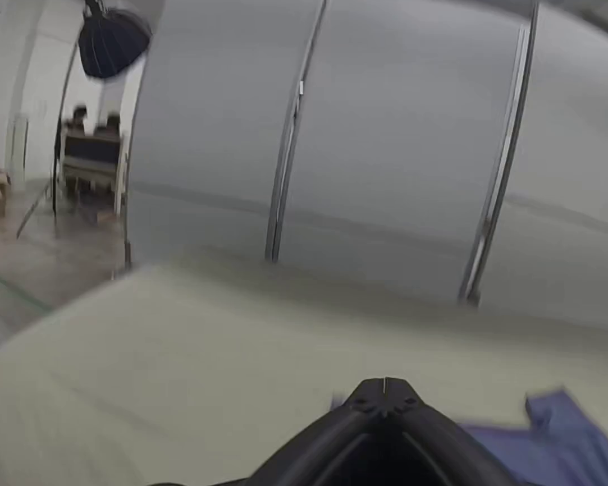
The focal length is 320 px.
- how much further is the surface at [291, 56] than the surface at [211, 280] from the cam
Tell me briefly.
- My estimate is 1.3 ft.
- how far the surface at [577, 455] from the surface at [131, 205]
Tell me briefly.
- My estimate is 7.3 ft.
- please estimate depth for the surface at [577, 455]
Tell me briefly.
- 1.1 ft.
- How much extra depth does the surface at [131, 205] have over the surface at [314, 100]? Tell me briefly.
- About 1.3 ft.
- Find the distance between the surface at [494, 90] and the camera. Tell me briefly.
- 3.8 ft or so.
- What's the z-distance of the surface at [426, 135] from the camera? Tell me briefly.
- I'd estimate 4.2 ft.
